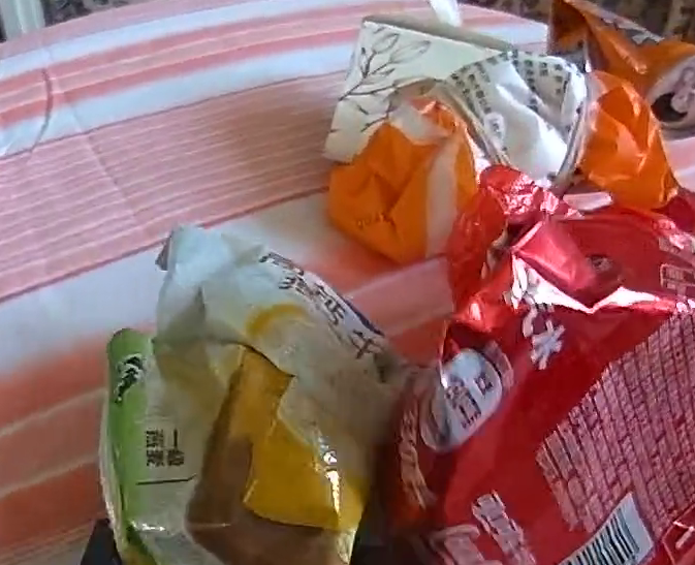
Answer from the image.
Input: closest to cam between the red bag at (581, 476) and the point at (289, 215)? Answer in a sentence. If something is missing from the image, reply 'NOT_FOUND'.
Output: Looking at the red bag at (581, 476) and the point at (289, 215), the camera sits closer to the red bag at (581, 476).
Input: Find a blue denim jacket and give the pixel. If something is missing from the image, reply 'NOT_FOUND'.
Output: NOT_FOUND
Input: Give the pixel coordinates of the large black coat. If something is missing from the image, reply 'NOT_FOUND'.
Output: NOT_FOUND
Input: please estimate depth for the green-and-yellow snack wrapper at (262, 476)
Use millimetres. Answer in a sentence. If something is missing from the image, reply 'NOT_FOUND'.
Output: From the look of it, the green-and-yellow snack wrapper at (262, 476) is 96 millimeters from the camera.
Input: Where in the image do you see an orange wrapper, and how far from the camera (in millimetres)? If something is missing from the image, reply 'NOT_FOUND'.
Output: (408, 188), 185 millimeters
